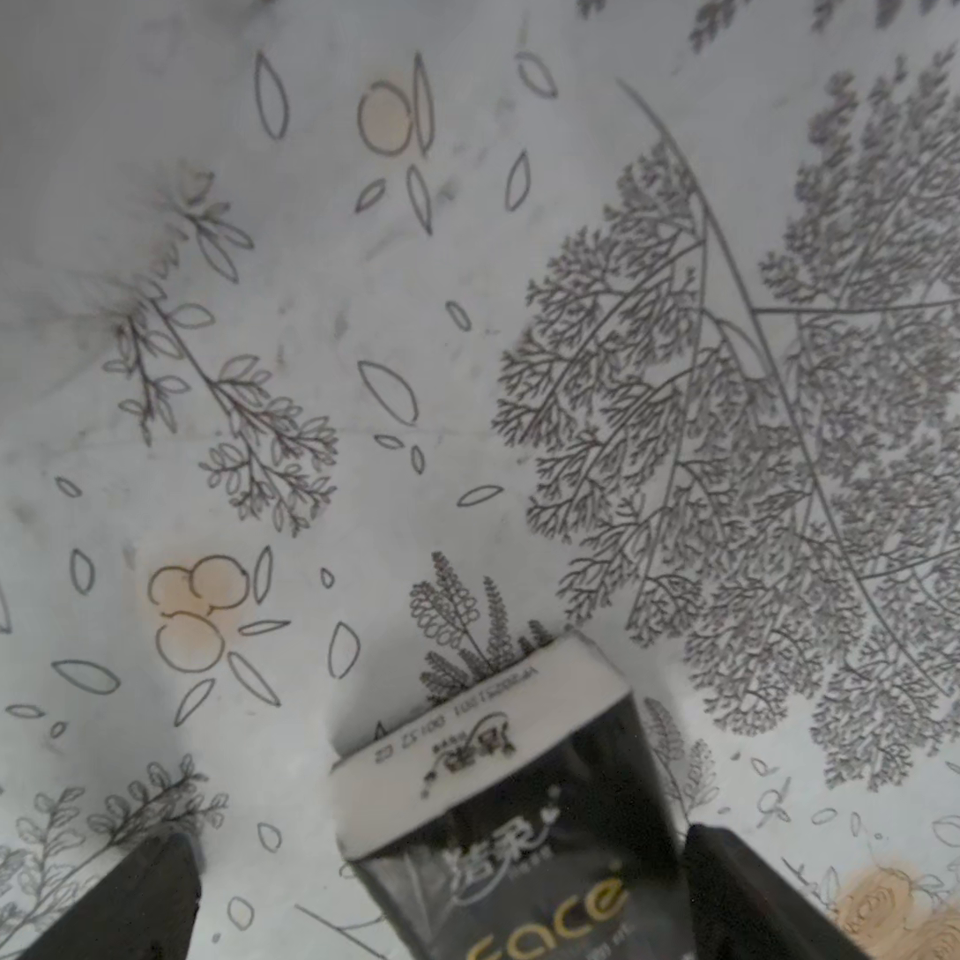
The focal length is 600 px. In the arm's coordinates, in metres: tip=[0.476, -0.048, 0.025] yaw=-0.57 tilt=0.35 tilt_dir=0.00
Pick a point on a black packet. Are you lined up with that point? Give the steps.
Black packet: pixel (524, 857)
Going straight down, the gripper lands at: (426, 855)
Error right in the image ≈ 0.011 m
Error up in the image ≈ 0.007 m
Image right, in the arm's axes = (cos(yaw), sin(yaw)) = (cos(-0.57), sin(-0.57)) = (0.842, -0.540)
Image up, in the arm's axes = (-sin(yaw), cos(yaw)) = (0.540, 0.842)
Move = error right * image right + error up * image up = 0.011 * (0.842, -0.540) + 0.007 * (0.540, 0.842) = (0.013, 0.000) m
New position = tip + move = (0.476, -0.048) + (0.013, 0.000) = (0.489, -0.048) m
Length of the move = sqrt(0.013^2 + 0.000^2) = 0.013 m
Lined up (within 0.02 m)? 0.013 < 0.02, so yes
